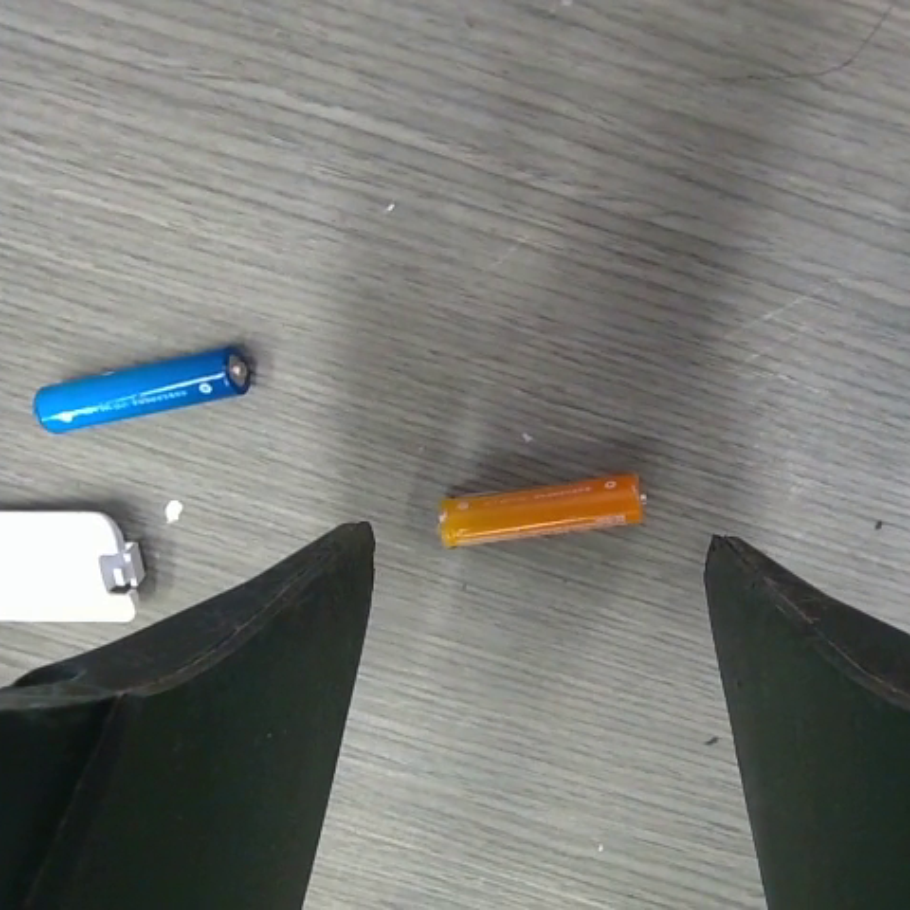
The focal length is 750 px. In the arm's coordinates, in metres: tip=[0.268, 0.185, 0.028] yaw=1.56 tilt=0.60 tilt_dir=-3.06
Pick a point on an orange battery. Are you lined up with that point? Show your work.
Orange battery: pixel (605, 501)
Where the gripper would land if lowered vertically: (538, 533)
Offset right in the picture ≈ 0.014 m
Offset up in the picture ≈ 0.008 m
Picture right, in the arm's axes = (cos(yaw), sin(yaw)) = (cos(1.56), sin(1.56)) = (0.011, 1.000)
Picture up, in the arm's axes = (-sin(yaw), cos(yaw)) = (-1.000, 0.011)
Move = offset right * picture right + offset up * picture up = 0.014 * (0.011, 1.000) + 0.008 * (-1.000, 0.011) = (-0.008, 0.014) m
Target = tip + move = (0.268, 0.185) + (-0.008, 0.014) = (0.260, 0.199) m
Distance to move = sqrt((-0.008)^2 + 0.014^2) = 0.016 m
Lined up (within 0.02 m)? 0.016 < 0.02, so yes
